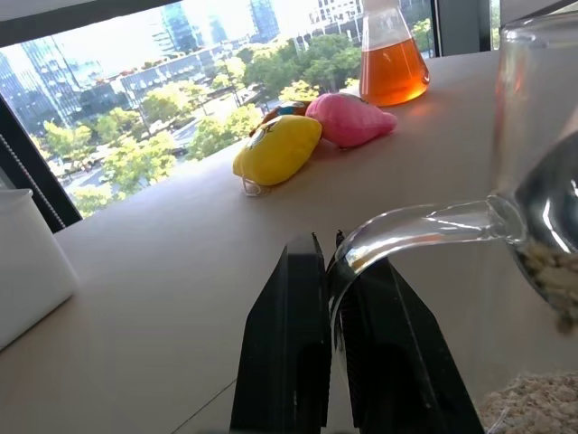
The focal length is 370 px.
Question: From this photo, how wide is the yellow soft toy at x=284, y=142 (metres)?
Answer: 0.057 m

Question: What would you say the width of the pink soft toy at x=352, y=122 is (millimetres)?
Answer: 52 mm

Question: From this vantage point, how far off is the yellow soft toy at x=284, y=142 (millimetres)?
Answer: 358 mm

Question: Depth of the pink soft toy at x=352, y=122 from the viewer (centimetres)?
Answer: 37.4 cm

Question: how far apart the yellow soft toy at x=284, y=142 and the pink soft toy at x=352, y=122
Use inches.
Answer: 3.0 in

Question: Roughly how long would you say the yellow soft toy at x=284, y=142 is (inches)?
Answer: 3.2 in

